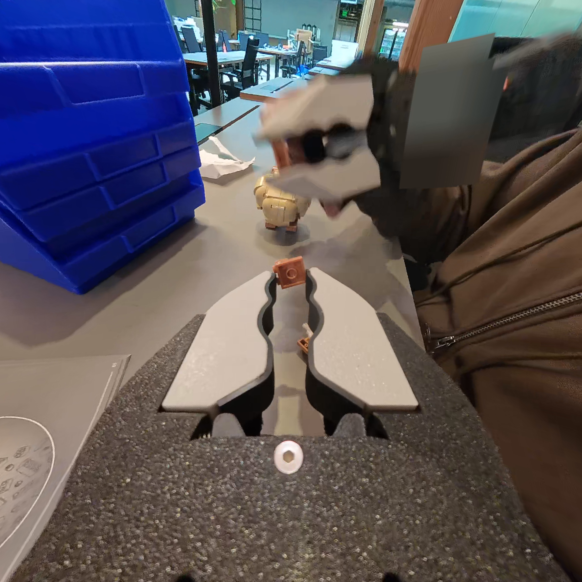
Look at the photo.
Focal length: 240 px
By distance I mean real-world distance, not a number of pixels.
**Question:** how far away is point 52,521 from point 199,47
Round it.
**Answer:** around 6.42 metres

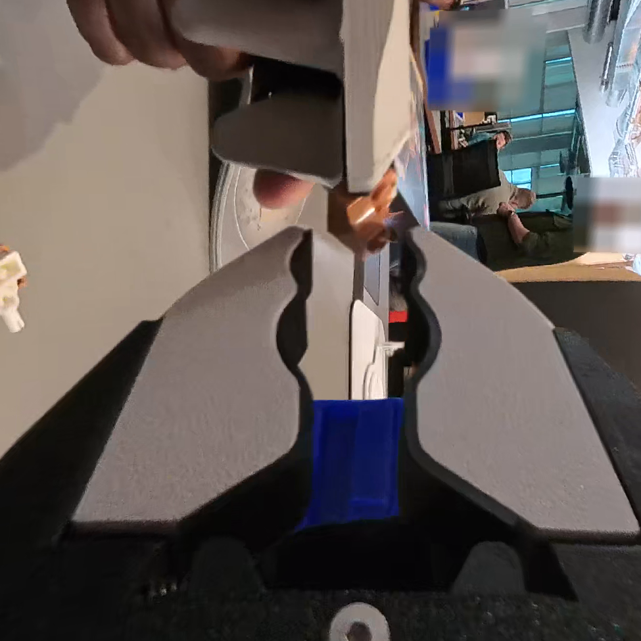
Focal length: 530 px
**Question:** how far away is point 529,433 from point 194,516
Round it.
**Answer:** around 0.05 metres

